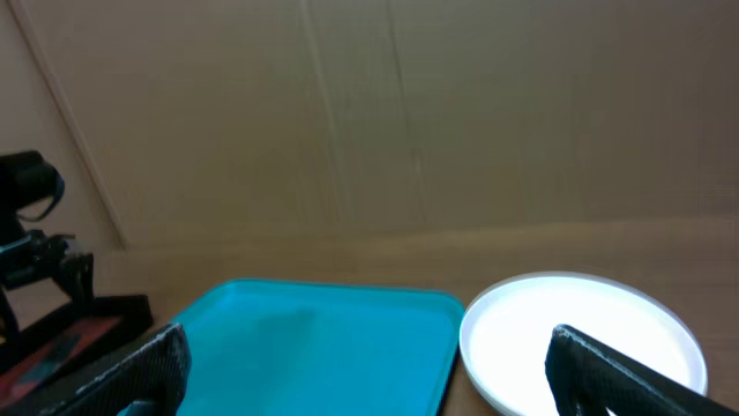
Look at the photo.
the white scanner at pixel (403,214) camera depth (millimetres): No white scanner visible.
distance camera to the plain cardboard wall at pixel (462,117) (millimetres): 581
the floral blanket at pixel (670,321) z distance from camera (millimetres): Floral blanket not visible.
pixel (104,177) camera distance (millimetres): 938
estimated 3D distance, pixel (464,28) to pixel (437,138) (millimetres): 164
